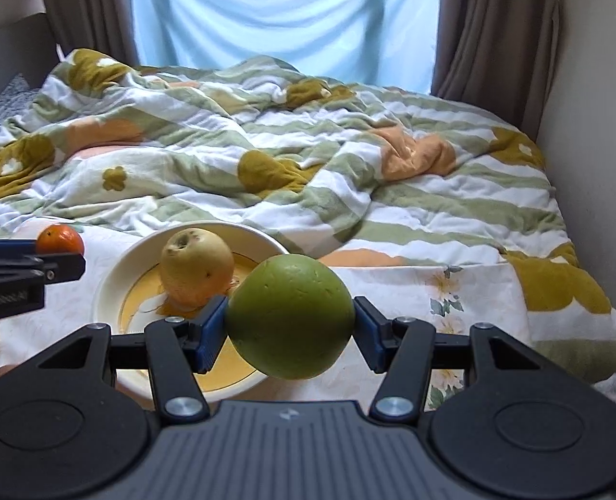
How much more remote from the camera is point (498, 16) than the big round green fruit near (291, 317)?
(a) 42.5 cm
(b) 12.3 cm
(c) 78.9 cm
(d) 22.9 cm

c

What's the 3D distance the big round green fruit near (291, 317) to point (171, 2)?
(a) 112.6 cm
(b) 77.7 cm
(c) 236.4 cm
(d) 163.2 cm

d

Point (245, 84) is how far from point (197, 250)?
(a) 201.1 cm
(b) 93.4 cm

b

How far is point (473, 183) from point (498, 16)?
(a) 70.0 cm
(b) 140.8 cm

a

What depth would a depth sensor at the camera report for point (245, 84)?
(a) 168.2 cm
(b) 105.8 cm
(c) 425.2 cm
(d) 267.4 cm

b

Estimate the camera's range to point (197, 250).
(a) 14.3 cm
(b) 29.9 cm

b

